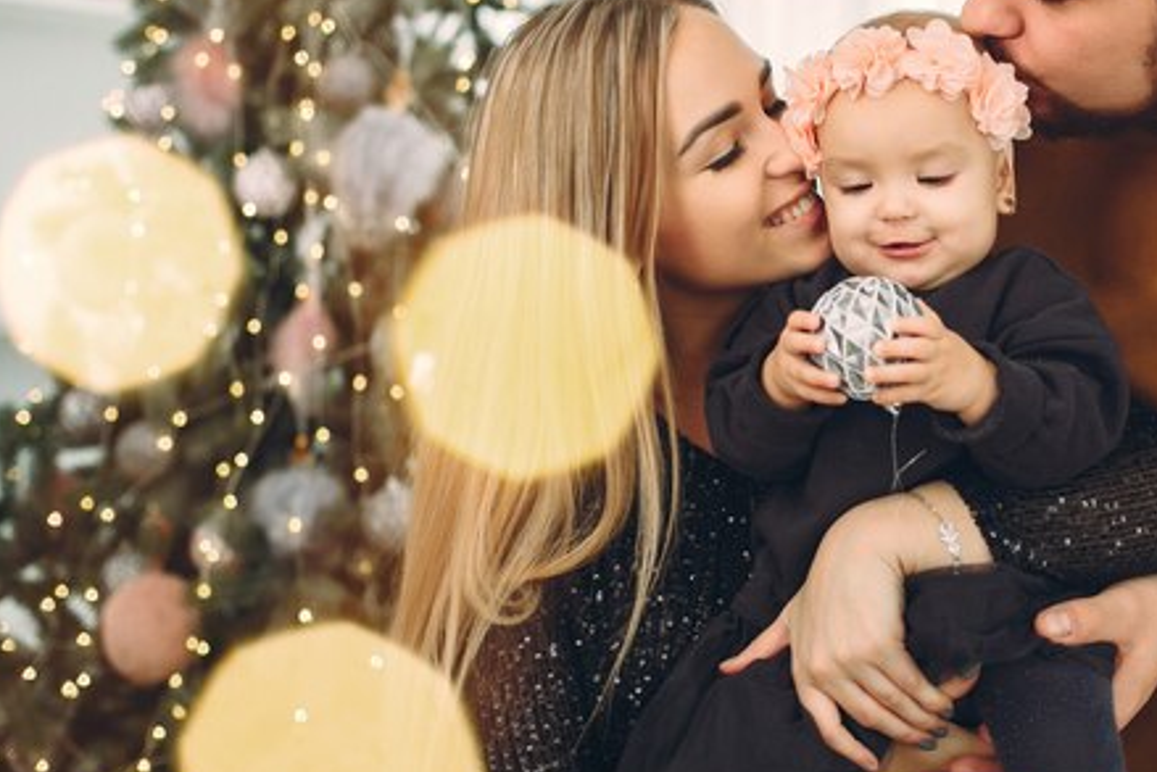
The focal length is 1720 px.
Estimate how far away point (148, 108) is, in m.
3.161
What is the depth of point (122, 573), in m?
3.176
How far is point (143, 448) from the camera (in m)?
3.174
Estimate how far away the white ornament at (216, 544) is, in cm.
310.2
